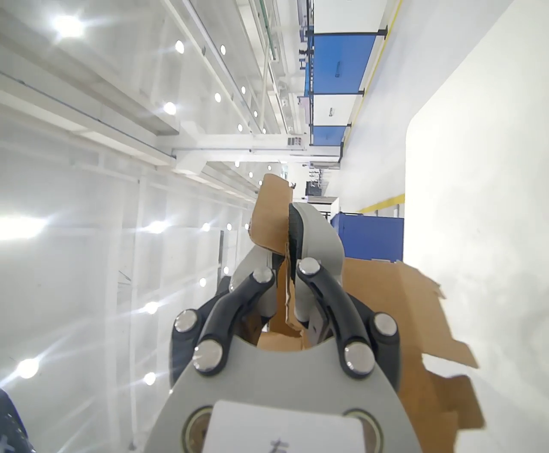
Depth comparison of pixel column 474, row 23 and pixel column 472, row 340: the farther is pixel column 474, row 23.
Along the camera's viewing axis, pixel column 504, row 107 is 312 mm out.
The picture puts pixel column 447, row 167 at a depth of 463 mm.
